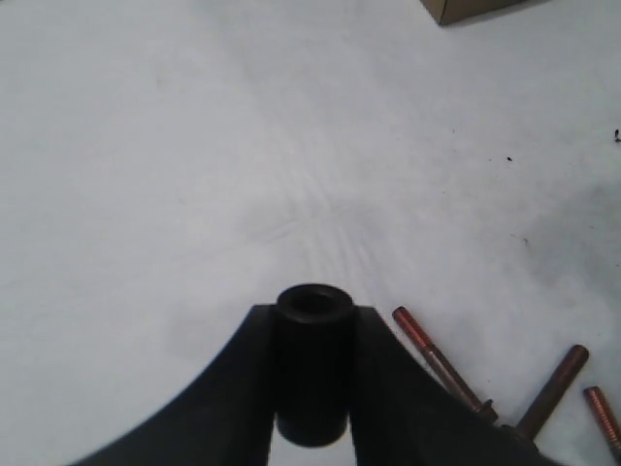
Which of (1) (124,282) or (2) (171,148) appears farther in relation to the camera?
(2) (171,148)

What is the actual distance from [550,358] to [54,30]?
17.17 inches

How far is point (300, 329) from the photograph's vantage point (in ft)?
0.33

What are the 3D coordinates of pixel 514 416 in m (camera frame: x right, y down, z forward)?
(0.108, 0.108, 0.257)

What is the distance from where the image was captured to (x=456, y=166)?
33.1cm

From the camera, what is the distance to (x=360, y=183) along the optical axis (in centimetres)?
32.6

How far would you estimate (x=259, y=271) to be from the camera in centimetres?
29.8

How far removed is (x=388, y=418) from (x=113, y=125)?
33.4 cm

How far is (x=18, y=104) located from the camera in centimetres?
36.4

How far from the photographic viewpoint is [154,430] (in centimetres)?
6.7

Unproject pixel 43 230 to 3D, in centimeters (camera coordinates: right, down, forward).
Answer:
(-17.4, 1.2, 31.4)

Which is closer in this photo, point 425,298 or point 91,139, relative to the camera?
point 425,298

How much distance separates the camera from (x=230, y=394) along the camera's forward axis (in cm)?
7.7

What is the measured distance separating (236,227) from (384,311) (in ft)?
0.35

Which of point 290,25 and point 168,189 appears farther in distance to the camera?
point 290,25

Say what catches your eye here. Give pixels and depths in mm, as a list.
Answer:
- short black cylindrical sleeve (312,383): 107 mm
- white cloth (194,145): 344 mm

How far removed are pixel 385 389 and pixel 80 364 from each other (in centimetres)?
24.7

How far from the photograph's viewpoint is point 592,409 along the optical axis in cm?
25.5
